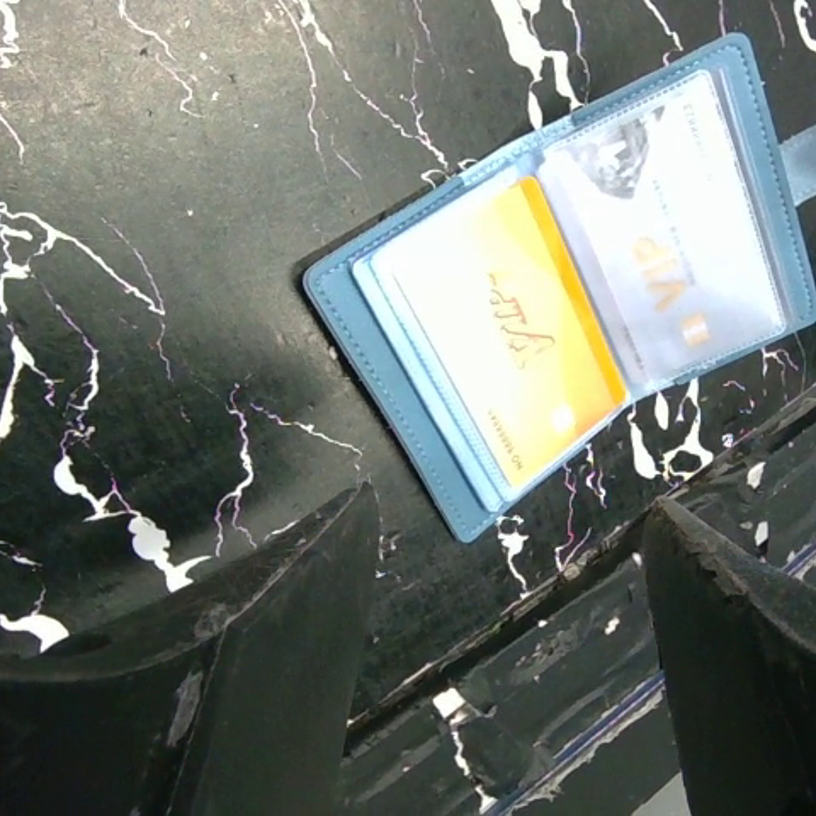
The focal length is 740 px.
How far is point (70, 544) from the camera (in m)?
0.186
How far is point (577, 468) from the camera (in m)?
0.271
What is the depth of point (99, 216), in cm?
17.5
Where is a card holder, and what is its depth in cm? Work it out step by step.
Location: (592, 267)
Edges: (545, 128), (698, 373)
Apparent size = √((698 - 545)² + (373 - 128)²) = 289 px
Actual size ≈ 10.1 cm
Depth = focal length × actual size / apparent size = 740 × 10.1 / 289 = 25.9 cm
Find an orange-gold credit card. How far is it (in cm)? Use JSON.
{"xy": [478, 267], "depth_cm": 21.8}
